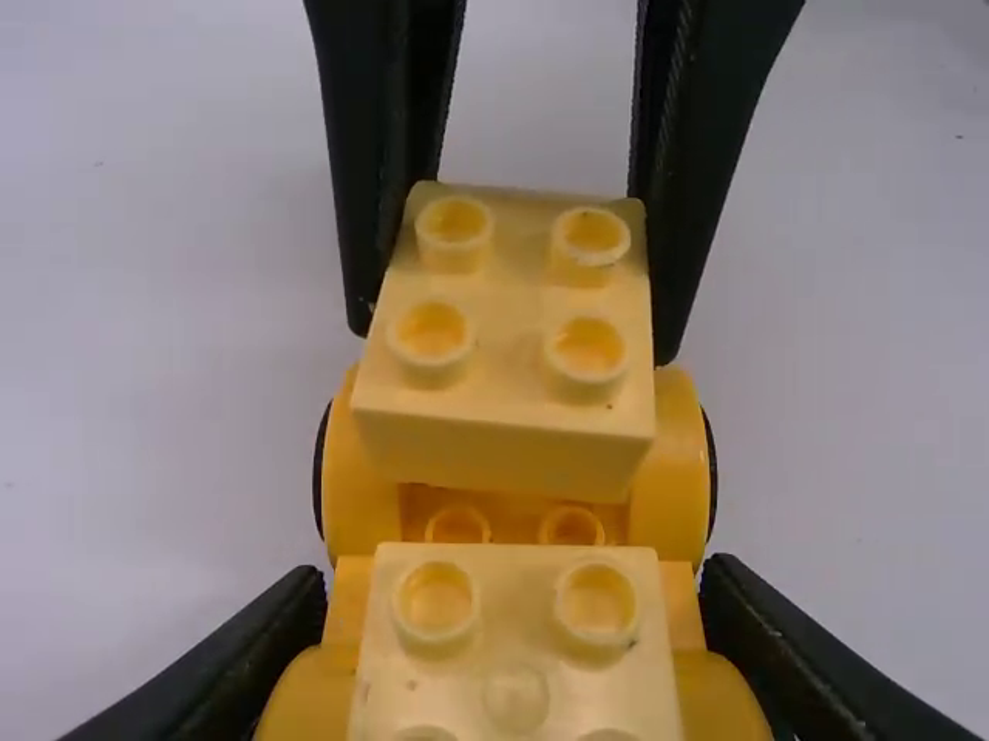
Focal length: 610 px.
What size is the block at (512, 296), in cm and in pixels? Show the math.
Actual size: about 4.2 cm
Opposite edges: (496, 490), (522, 192)
Apparent size = sqrt((522 - 496)^2 + (490 - 192)^2) = 299 px
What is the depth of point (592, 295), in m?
0.07
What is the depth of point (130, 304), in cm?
14.6
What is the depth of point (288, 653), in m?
0.07
